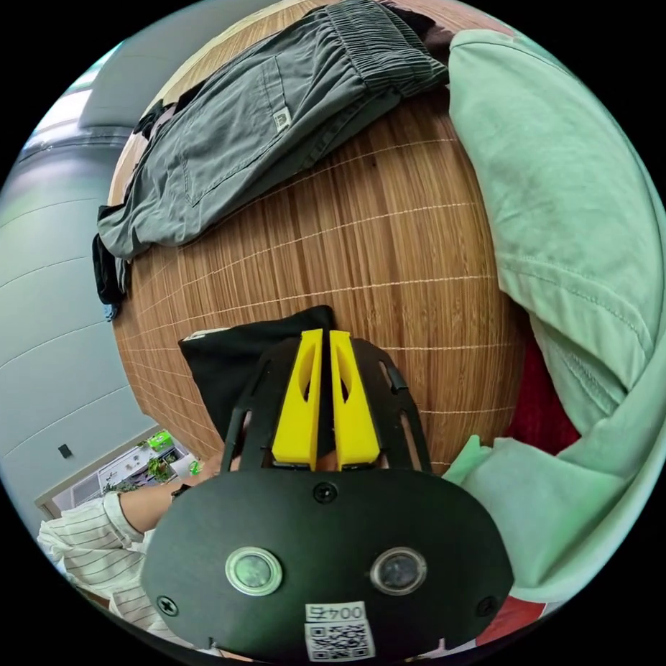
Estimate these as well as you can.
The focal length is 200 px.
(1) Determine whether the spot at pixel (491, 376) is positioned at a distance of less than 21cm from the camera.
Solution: Yep.
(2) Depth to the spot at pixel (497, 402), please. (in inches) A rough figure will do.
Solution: 5in.
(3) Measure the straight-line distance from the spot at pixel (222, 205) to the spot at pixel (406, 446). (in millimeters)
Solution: 234mm.
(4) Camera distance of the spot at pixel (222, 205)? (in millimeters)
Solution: 158mm.
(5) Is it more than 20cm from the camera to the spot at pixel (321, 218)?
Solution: Nope.
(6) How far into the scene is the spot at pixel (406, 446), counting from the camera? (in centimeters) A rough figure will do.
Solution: 6cm.
